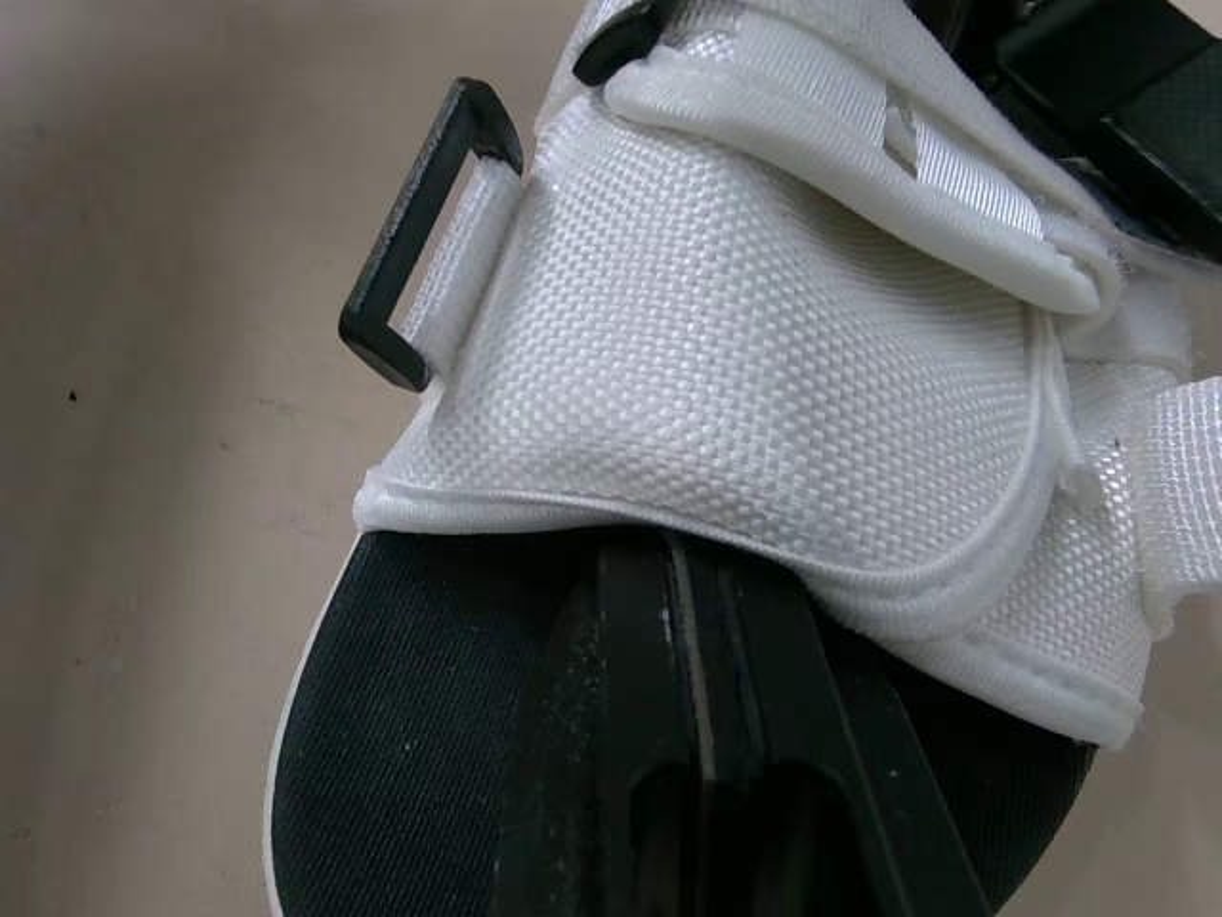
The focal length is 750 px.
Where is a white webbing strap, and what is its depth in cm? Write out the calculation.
Pixel: (1177, 438)
Opposite edges: (1175, 390), (1175, 604)
Span in pixels = 604 − 390 = 214 px
True span ≈ 2.9 cm
Depth = focal length × true span / span in pixels = 750 × 2.9 / 214 = 10.2 cm
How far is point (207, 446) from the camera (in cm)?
12.0
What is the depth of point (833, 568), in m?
0.071
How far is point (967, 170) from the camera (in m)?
0.092
